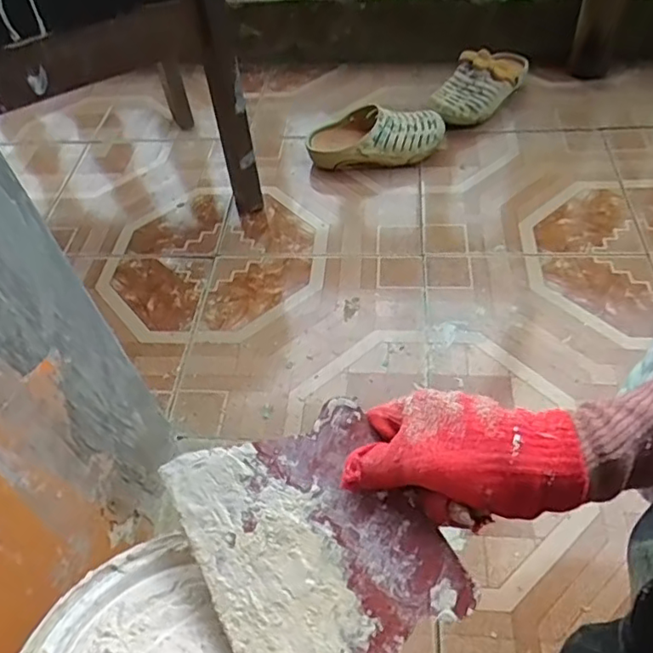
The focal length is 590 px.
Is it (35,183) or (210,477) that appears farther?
(35,183)

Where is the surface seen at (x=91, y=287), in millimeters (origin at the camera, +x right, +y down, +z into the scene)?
(-336, -55, 839)

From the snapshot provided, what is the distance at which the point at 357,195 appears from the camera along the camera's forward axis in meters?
0.935

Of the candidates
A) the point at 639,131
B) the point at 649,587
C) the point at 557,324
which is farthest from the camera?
the point at 639,131

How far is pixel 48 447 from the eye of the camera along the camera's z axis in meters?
0.406

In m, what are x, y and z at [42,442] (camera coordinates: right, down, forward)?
(-0.194, 0.079, 0.401)

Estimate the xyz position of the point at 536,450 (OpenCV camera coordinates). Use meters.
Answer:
(0.111, 0.065, 0.311)

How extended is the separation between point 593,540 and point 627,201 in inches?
21.70

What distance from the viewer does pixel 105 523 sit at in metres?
0.499

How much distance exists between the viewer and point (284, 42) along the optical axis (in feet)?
3.828

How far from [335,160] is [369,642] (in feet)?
2.518

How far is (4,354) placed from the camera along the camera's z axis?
1.190 feet

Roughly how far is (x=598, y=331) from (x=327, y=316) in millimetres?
333

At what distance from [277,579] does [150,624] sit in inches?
2.99

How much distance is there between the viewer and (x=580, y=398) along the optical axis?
66.1 cm

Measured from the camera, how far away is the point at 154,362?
0.732 metres

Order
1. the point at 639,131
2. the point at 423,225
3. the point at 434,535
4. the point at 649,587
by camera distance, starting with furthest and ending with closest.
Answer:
the point at 639,131 > the point at 423,225 > the point at 434,535 > the point at 649,587

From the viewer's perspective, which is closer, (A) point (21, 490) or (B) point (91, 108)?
(A) point (21, 490)

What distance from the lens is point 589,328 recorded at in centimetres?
71.7

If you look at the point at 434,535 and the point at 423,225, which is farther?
the point at 423,225

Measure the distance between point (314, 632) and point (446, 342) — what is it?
46.7cm

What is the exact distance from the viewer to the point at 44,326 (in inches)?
15.97

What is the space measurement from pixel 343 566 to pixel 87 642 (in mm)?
143
